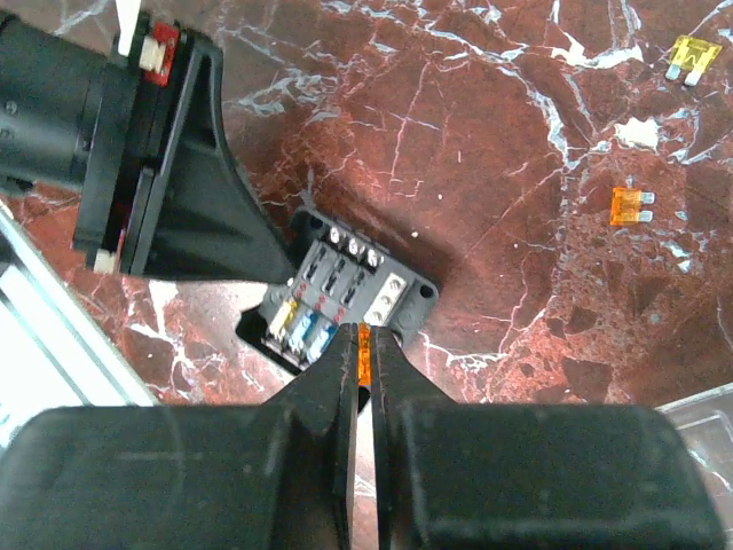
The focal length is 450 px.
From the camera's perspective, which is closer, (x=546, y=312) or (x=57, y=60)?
(x=57, y=60)

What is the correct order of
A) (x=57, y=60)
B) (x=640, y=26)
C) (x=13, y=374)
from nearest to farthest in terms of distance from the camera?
(x=57, y=60)
(x=640, y=26)
(x=13, y=374)

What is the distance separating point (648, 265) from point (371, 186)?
0.495 feet

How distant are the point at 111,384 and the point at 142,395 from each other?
2.6cm

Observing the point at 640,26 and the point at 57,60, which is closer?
the point at 57,60

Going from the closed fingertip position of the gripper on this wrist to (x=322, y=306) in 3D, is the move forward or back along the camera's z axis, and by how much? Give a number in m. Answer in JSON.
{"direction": "forward", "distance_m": 0.093}

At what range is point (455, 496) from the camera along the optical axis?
2.9cm

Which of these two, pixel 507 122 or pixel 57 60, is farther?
pixel 507 122

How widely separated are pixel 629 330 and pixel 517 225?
7.9 cm

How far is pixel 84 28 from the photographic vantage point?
29.0cm

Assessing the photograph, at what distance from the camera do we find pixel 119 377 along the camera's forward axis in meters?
0.309

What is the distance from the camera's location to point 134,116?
16.2cm

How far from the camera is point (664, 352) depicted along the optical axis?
0.229 m

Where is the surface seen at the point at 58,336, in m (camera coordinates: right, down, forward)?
(-0.222, 0.041, 0.318)

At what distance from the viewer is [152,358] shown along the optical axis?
303mm

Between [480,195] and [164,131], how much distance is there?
15.6cm

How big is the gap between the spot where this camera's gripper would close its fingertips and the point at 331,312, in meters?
0.093

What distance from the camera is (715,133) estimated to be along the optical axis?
214 mm

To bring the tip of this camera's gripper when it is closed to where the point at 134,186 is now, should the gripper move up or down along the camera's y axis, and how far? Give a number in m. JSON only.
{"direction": "up", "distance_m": 0.054}

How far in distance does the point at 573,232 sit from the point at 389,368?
0.172 meters

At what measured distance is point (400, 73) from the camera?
0.807 feet

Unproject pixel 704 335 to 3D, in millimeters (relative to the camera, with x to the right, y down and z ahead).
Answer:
(169, 28, 224)

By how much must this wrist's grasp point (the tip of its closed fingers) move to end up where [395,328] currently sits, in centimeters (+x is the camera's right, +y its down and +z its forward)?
(2.0, 0.8, 9.0)

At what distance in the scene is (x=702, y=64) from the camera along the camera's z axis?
211 millimetres

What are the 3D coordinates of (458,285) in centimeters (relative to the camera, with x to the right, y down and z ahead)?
(4.9, 0.4, 25.0)

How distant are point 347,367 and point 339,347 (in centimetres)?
1.6

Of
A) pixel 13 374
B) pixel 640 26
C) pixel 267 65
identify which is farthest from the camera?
pixel 13 374
